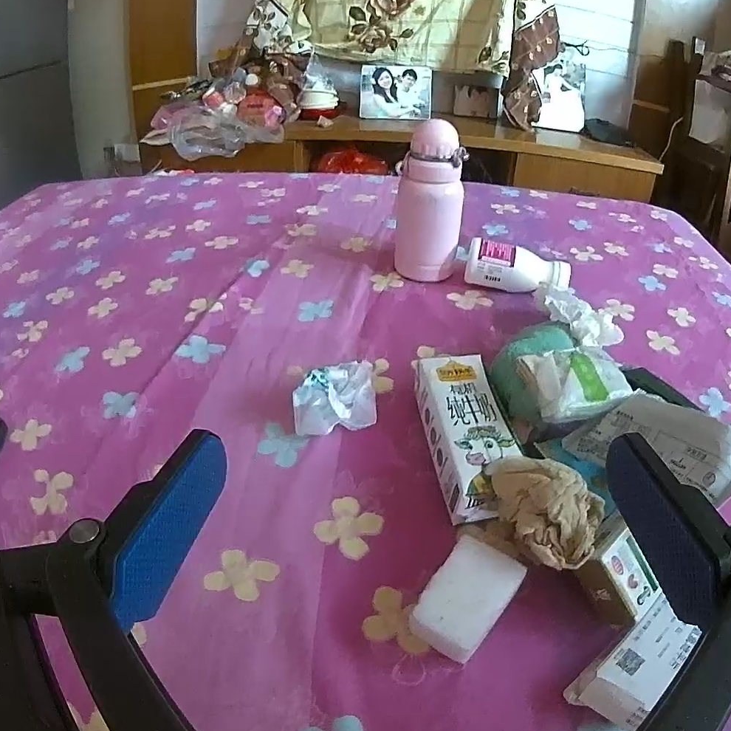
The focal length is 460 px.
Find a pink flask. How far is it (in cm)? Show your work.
Position in the image: (428, 199)
Edges: (421, 282), (438, 119)
Size in pixels = √((438 − 421)² + (282 − 119)²) = 164 px
Actual size ≈ 17.0 cm
Depth = focal length × actual size / size in pixels = 460 × 17.0 / 164 = 47.7 cm
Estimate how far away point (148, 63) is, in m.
1.447
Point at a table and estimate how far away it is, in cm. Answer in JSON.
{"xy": [54, 244], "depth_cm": 53.8}
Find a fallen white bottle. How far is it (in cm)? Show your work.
Position in the image: (515, 263)
Edges: (468, 259), (568, 281)
Size in pixels = √((568 − 468)² + (281 − 259)²) = 102 px
Actual size ≈ 10.8 cm
Depth = focal length × actual size / size in pixels = 460 × 10.8 / 102 = 48.7 cm
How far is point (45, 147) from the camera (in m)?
1.209
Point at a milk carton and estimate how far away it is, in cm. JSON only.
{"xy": [460, 430], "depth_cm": 26.7}
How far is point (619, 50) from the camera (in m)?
1.437
